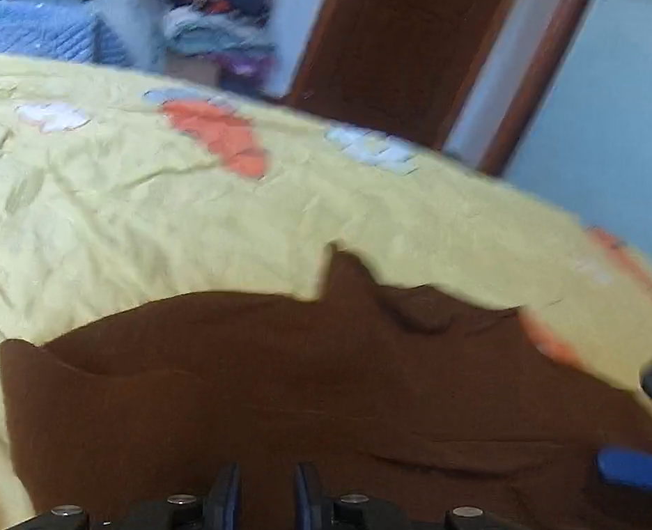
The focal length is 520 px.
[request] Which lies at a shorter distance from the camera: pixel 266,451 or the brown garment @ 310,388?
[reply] pixel 266,451
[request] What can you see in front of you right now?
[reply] I see a brown piece of fabric lying on a pale yellow patterned sheet, with my gripper at the bottom edge and a room with a dark wooden door behind.
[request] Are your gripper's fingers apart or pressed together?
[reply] Apart
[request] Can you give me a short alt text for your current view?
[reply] Brown cloth spread over a yellow patterned sheet in a room with blue walls.
